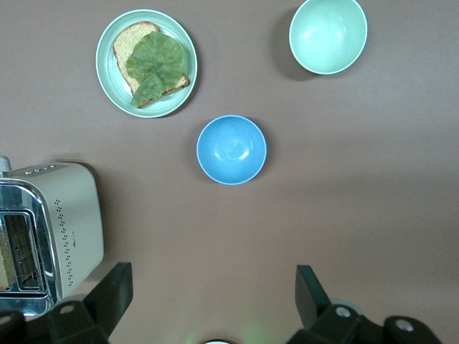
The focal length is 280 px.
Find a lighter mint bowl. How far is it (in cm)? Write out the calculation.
Location: (328, 29)
Endpoints: (289, 37), (366, 37)
Span in the image = 366 - 289 = 77 px
Real span ≈ 13.2 cm
Distance = focal length · real span / span in the image = 280 · 13.2 / 77 = 48.0 cm
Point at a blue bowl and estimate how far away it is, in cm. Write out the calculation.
Location: (232, 142)
Endpoints: (196, 149), (266, 149)
Span in the image = 266 - 196 = 70 px
Real span ≈ 13.6 cm
Distance = focal length · real span / span in the image = 280 · 13.6 / 70 = 54.4 cm
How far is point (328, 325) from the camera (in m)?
0.10
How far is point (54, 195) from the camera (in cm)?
47.2
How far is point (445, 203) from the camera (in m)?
0.59
